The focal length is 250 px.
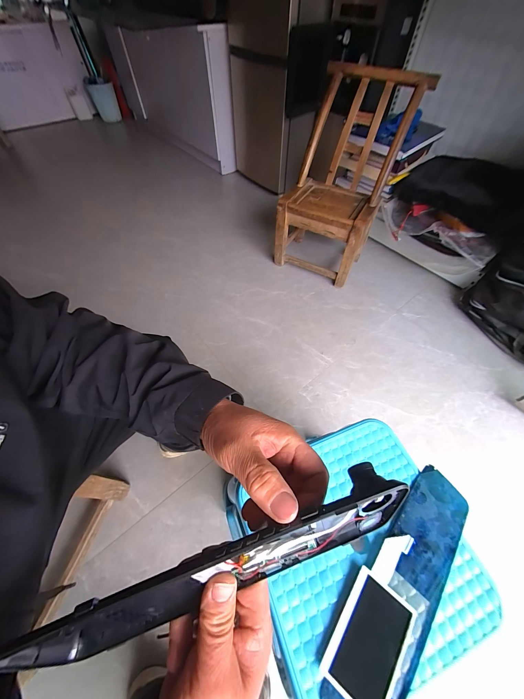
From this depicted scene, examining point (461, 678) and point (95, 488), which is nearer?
point (95, 488)

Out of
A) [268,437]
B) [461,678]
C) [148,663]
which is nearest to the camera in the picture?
[268,437]

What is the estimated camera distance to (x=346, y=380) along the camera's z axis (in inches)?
37.22

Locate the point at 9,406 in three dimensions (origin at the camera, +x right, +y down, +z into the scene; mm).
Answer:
(-202, 45, 196)

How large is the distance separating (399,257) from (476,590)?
1363 mm

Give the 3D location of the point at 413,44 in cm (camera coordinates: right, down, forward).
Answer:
(61.3, -123.6, 99.5)

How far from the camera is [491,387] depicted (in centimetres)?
91.2

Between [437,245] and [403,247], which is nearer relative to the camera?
[437,245]

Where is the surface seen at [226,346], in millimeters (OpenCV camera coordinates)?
(-152, -14, 1048)

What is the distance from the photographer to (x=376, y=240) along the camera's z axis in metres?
1.35

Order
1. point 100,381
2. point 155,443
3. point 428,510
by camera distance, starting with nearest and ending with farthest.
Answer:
point 100,381 < point 428,510 < point 155,443

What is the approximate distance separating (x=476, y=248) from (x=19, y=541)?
4.761 feet

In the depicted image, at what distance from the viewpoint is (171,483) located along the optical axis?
762 mm

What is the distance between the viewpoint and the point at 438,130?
44.48 inches

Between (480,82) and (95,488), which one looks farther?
(480,82)

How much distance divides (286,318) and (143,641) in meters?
1.07

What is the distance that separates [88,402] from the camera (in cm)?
29.5

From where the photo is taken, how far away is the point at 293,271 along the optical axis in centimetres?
127.7

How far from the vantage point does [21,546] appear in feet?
0.63

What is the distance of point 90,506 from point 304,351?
2.847ft

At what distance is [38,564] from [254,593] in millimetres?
197

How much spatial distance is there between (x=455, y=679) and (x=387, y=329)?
1.35 metres

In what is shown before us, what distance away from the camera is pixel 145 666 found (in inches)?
21.78
